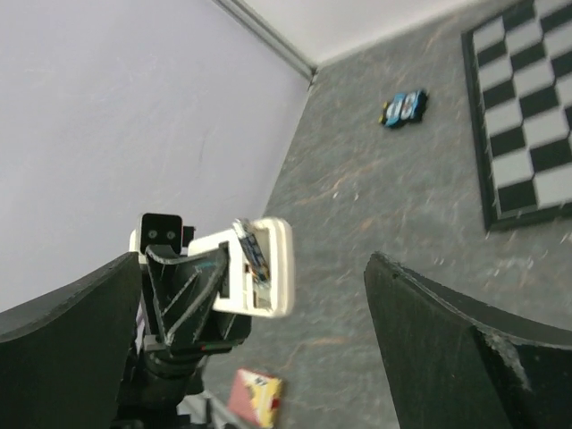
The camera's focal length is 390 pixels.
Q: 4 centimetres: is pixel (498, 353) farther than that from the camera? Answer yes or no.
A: Yes
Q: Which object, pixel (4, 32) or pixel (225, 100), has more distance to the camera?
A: Pixel (225, 100)
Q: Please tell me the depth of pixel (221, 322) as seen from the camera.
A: 28 centimetres
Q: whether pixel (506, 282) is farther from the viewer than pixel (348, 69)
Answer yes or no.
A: No
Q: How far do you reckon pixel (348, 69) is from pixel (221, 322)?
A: 64 centimetres
